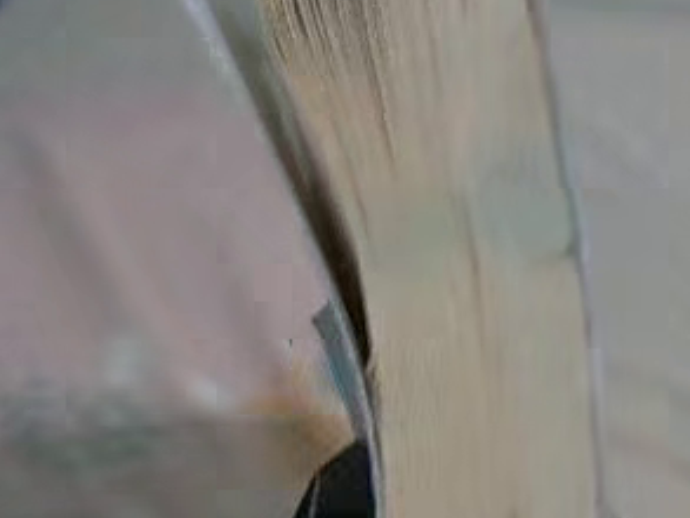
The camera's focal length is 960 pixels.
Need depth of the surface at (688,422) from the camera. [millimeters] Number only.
518
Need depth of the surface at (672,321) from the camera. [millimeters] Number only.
585
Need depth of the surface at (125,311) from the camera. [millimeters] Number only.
384
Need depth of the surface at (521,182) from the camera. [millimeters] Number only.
82
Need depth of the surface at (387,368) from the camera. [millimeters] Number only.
79
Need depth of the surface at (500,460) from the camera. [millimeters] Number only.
74
